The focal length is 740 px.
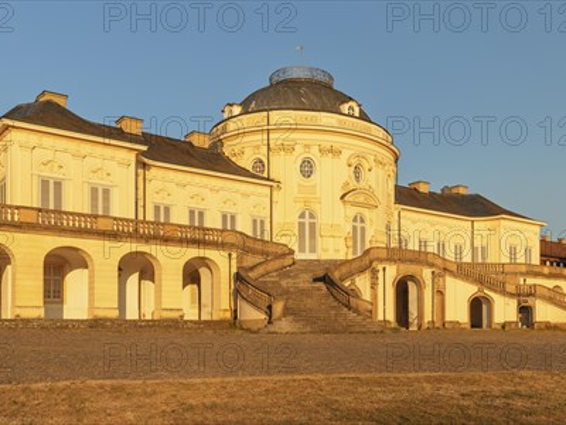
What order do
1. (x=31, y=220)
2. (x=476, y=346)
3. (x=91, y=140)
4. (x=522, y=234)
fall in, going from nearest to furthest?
(x=476, y=346) < (x=31, y=220) < (x=91, y=140) < (x=522, y=234)

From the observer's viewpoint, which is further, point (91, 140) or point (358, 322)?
point (91, 140)

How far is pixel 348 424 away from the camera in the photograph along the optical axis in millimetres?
9097

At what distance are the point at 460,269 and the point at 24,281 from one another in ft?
78.8

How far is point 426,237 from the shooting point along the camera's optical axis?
5574cm

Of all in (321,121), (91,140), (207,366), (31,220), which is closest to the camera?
(207,366)

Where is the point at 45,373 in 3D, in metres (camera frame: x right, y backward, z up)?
(-3.98, -12.25, -2.70)

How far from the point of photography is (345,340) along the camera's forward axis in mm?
22546

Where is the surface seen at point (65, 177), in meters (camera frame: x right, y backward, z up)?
(-9.47, -31.90, 1.51)

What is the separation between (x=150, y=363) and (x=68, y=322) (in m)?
11.7

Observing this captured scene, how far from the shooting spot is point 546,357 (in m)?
19.2

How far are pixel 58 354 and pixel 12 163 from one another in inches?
662

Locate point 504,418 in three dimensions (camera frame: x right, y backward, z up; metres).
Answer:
(2.94, -10.06, -2.74)

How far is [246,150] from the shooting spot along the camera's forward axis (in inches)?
1768

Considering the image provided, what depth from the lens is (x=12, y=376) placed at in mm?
11775

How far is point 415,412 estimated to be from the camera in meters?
10.1

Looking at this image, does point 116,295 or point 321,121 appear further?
point 321,121

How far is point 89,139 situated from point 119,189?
2678 mm

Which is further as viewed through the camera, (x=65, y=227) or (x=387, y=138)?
(x=387, y=138)

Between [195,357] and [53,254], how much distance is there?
15628 millimetres

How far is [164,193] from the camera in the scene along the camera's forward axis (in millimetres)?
37816

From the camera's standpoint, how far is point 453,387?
12369 mm

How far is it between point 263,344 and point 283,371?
687 cm
